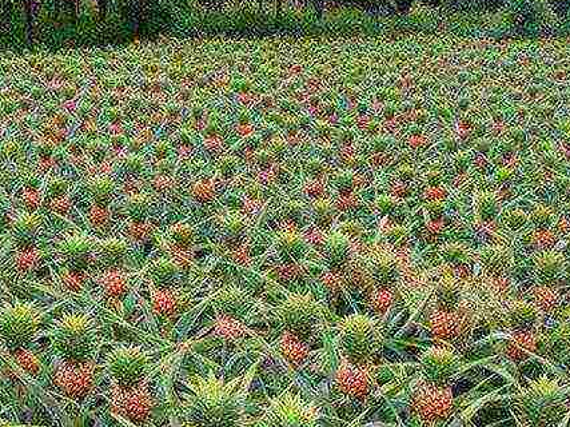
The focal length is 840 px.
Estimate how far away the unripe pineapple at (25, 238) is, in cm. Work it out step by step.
Endpoints: (25, 212), (25, 271)
Real span ~ 39.2 cm
Apparent span = 271 - 212 = 59 px
Distance = focal length * real span / apparent span = 840 * 39.2 / 59 = 558.1 cm
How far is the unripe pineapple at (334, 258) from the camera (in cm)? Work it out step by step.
Endpoints: (335, 230), (335, 294)
Real span ~ 40.7 cm
Apparent span = 294 - 230 = 64 px
Distance = focal length * real span / apparent span = 840 * 40.7 / 64 = 534.2 cm
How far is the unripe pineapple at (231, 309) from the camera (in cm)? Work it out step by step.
Endpoints: (229, 285), (229, 340)
Real span ~ 31.2 cm
Apparent span = 340 - 285 = 55 px
Distance = focal length * real span / apparent span = 840 * 31.2 / 55 = 476.5 cm
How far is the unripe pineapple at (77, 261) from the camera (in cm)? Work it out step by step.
Endpoints: (69, 233), (79, 289)
Real span ~ 34.1 cm
Apparent span = sqrt((79 - 69)**2 + (289 - 233)**2) = 57 px
Distance = focal length * real span / apparent span = 840 * 34.1 / 57 = 502.5 cm
